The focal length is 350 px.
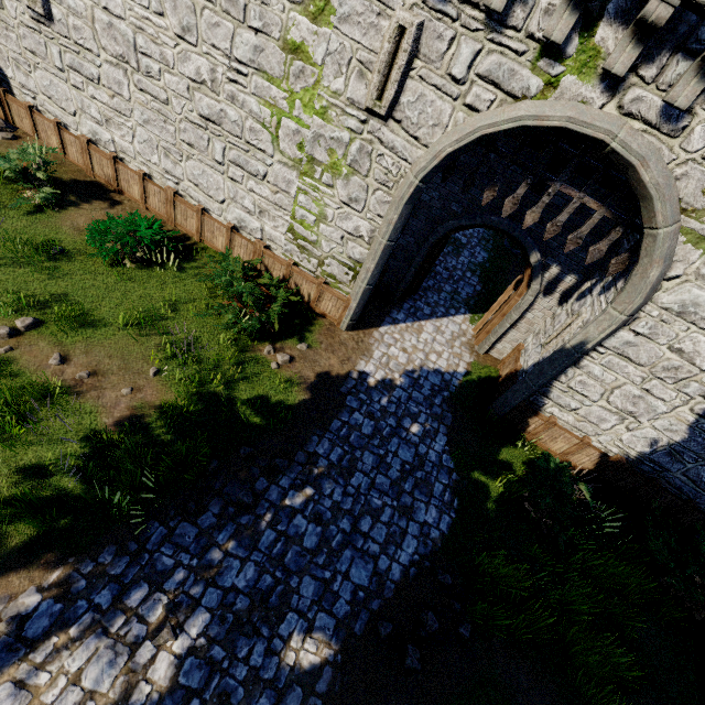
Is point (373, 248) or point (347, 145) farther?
point (373, 248)

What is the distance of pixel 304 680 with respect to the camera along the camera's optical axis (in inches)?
209

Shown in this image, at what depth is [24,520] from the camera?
204 inches

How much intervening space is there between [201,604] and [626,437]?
32.9 feet

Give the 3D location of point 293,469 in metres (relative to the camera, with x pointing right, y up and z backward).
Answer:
(-1.22, -2.42, -7.27)

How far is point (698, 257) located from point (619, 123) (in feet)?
9.03

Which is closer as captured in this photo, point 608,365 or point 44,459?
point 44,459

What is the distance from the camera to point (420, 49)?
19.6 feet

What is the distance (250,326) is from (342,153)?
14.2ft

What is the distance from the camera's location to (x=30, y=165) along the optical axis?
923 cm

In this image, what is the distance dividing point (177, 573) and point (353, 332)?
6928 mm

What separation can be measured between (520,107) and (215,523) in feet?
28.7

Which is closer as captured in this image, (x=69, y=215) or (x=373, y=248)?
(x=373, y=248)

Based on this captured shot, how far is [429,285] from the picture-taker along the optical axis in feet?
44.0

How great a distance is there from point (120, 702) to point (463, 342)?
11.1m

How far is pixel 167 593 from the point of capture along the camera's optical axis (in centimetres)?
542

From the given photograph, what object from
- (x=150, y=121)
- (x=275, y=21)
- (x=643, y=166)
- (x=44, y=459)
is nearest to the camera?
(x=643, y=166)

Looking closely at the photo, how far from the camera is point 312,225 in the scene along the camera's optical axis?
8.90 metres

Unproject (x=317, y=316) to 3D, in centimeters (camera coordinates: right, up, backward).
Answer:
(-102, 105, -1034)

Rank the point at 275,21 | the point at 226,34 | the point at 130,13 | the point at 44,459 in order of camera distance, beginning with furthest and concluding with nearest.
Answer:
the point at 130,13 > the point at 226,34 > the point at 275,21 > the point at 44,459

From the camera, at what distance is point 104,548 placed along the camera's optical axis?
5504 mm

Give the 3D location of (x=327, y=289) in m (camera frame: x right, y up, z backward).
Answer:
(-0.68, 1.74, -9.70)

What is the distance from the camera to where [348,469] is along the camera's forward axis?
767 cm
